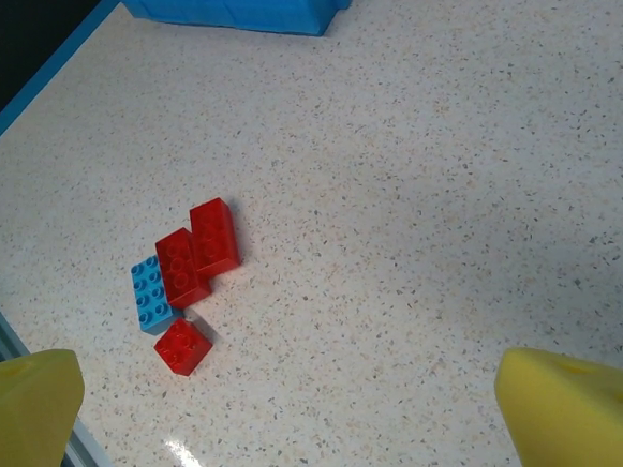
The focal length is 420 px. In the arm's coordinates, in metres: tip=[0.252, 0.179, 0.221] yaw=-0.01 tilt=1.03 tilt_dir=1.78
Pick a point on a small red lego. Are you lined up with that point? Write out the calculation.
Small red lego: pixel (183, 346)
Spot straight below the gripper: (404, 427)
Gap right in the picture ≈ -0.153 m
Gap up in the picture ≈ 0.058 m
Picture right, in the arm's axes = (cos(yaw), sin(yaw)) = (cos(-0.01), sin(-0.01)) = (1.000, -0.010)
Picture up, in the arm's axes = (-sin(yaw), cos(yaw)) = (0.010, 1.000)
Move = gap right * picture right + gap up * picture up = -0.153 * (1.000, -0.010) + 0.058 * (0.010, 1.000) = (-0.152, 0.060) m
Goal = tip + move = (0.252, 0.179) + (-0.152, 0.060) = (0.100, 0.239) m
Distance to move = sqrt((-0.152)^2 + 0.060^2) = 0.163 m
Lined up (within 0.02 m)? 0.163 >= 0.02, so no
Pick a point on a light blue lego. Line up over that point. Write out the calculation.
Light blue lego: pixel (157, 316)
Spot straight below the gripper: (404, 427)
Gap right in the picture ≈ -0.184 m
Gap up in the picture ≈ 0.086 m
Picture right, in the arm's axes = (cos(yaw), sin(yaw)) = (cos(-0.01), sin(-0.01)) = (1.000, -0.010)
Picture up, in the arm's axes = (-sin(yaw), cos(yaw)) = (0.010, 1.000)
Move = gap right * picture right + gap up * picture up = -0.184 * (1.000, -0.010) + 0.086 * (0.010, 1.000) = (-0.183, 0.088) m
Goal = tip + move = (0.252, 0.179) + (-0.183, 0.088) = (0.069, 0.267) m
Distance to move = sqrt((-0.183)^2 + 0.088^2) = 0.203 m
Lined up to begin with (within 0.02 m)? 0.203 >= 0.02, so no
